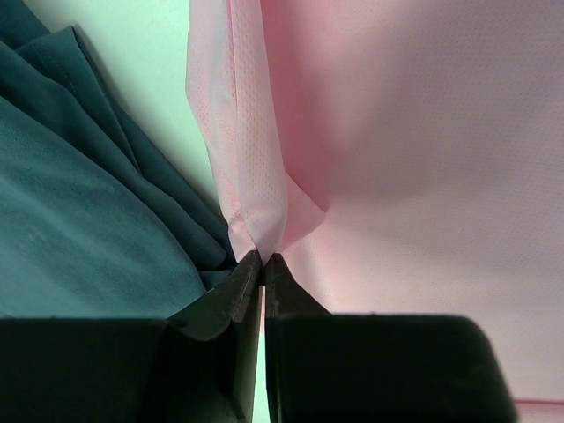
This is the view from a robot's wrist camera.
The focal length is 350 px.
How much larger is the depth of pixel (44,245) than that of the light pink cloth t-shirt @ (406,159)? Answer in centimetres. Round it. 4 cm.
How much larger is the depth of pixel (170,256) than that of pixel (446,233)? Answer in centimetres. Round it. 3 cm.
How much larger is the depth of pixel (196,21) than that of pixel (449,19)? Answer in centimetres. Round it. 3 cm.
